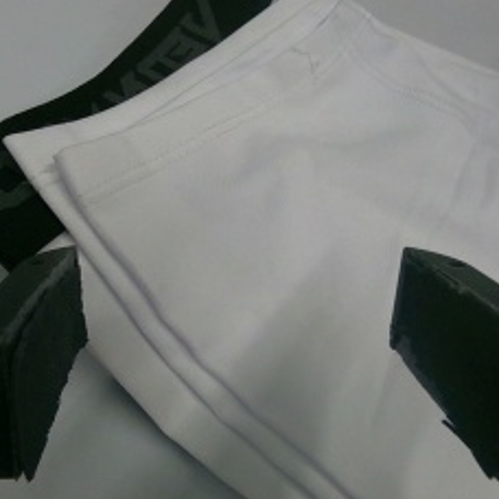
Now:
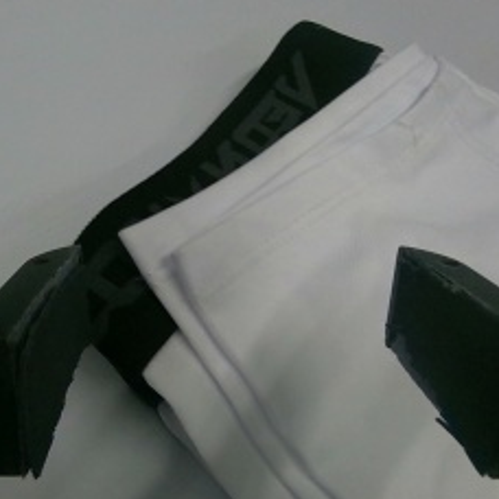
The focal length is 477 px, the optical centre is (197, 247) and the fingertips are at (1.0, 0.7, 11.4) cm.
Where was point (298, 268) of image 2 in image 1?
[193, 179]
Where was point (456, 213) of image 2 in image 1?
[356, 135]
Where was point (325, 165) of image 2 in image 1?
[224, 89]
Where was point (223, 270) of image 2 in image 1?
[113, 177]
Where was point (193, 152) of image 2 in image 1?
[97, 82]
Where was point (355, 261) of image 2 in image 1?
[250, 174]
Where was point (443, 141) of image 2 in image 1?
[341, 69]
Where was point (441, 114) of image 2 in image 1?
[339, 44]
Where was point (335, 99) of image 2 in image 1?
[237, 31]
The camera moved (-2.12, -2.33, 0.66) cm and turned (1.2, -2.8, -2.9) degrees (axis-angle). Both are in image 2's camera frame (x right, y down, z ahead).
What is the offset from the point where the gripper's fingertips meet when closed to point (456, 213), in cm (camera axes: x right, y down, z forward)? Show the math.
In image 1: (356, 135)
Lens distortion: small
Without the rotation = (356, 135) rotated by (-1.2, 2.8, 2.9) degrees = (387, 152)
Parallax in x = 387 - 456 = -69 px
Pixels from centre = 387 - 197 = 190 px
Depth = (focal length · move right - pixels from centre · move ahead) / parallax = (477 · (-2.12) - 190 · 0.66) / (-69) = (-1011.24 - 125.4) / (-69) = -1136.64 / (-69) = 16.5 cm
Right of the camera = (x - centre x) · depth / focal length = (456 - 197) · 16.5 / 477 = 9.0 cm
Down from the camera = (y - centre y) · depth / focal length = (213 - 247) · 16.5 / 477 = -1.2 cm
Offset = (right, down, depth) - fingertips = (9.0, -1.2, 16.5) - (1.0, 0.7, 11.4) = (8.0, -1.9, 5.1) cm
Between the fingers? no
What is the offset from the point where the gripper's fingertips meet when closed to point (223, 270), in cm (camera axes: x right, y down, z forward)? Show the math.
In image 1: (113, 177)
Lens distortion: small
Without the rotation = (113, 177) rotated by (-1.2, 2.8, 2.9) degrees = (140, 184)
Parallax in y = 184 - 270 = -86 px
Pixels from centre = 184 - 247 = -63 px
Depth = (focal length · move down - pixels from centre · move ahead) / parallax = (477 · (-2.33) - (-63) · 0.66) / (-86) = (-1111.41 - (-41.58)) / (-86) = -1069.83 / (-86) = 12.4 cm
Right of the camera = (x - centre x) · depth / focal length = (223 - 197) · 12.4 / 477 = 0.7 cm
Down from the camera = (y - centre y) · depth / focal length = (270 - 247) · 12.4 / 477 = 0.6 cm
Offset = (right, down, depth) - fingertips = (0.7, 0.6, 12.4) - (1.0, 0.7, 11.4) = (-0.3, -0.1, 1.0) cm
Between the fingers? maybe
